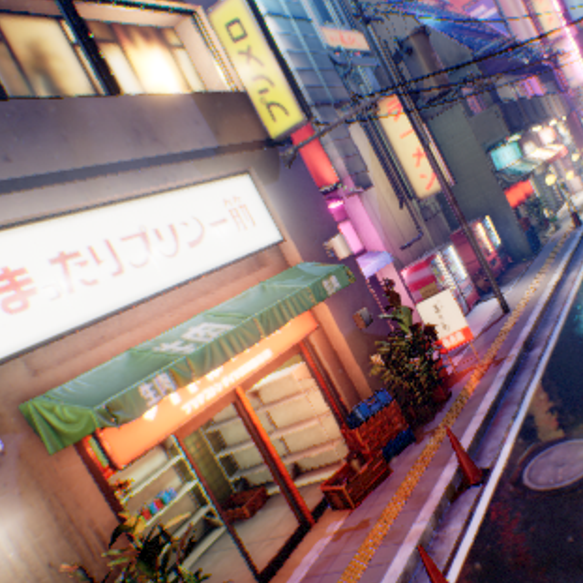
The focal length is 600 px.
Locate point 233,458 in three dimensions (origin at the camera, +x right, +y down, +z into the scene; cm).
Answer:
(-102, 329, 1236)

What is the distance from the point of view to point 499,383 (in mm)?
10330

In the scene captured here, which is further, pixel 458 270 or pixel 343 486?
pixel 458 270

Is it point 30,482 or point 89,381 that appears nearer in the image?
point 30,482

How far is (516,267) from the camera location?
20.1 m

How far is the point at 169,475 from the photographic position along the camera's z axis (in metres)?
11.2

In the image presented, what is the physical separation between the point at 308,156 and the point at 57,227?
27.5ft

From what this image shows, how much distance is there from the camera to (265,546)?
9.39 metres

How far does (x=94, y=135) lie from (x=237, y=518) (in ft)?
22.4

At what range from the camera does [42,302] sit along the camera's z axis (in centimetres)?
720

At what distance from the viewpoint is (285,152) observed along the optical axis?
1118 centimetres

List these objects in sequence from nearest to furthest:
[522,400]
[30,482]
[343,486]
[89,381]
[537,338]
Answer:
[30,482]
[89,381]
[343,486]
[522,400]
[537,338]

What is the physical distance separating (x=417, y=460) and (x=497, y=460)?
1.41m

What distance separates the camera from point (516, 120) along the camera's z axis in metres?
21.4

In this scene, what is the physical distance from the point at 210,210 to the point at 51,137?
7.96 ft

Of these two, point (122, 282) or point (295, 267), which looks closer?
point (122, 282)

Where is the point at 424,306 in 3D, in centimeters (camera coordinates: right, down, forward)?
(284, 31, 1226)

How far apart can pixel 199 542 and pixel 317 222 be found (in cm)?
600

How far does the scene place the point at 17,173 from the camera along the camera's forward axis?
743 centimetres

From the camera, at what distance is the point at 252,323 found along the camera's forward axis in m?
8.10

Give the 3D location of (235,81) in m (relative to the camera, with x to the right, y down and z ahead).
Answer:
(-0.92, -3.82, 11.25)

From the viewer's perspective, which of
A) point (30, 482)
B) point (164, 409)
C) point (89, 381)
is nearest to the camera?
point (30, 482)

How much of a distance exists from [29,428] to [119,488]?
3.58 ft
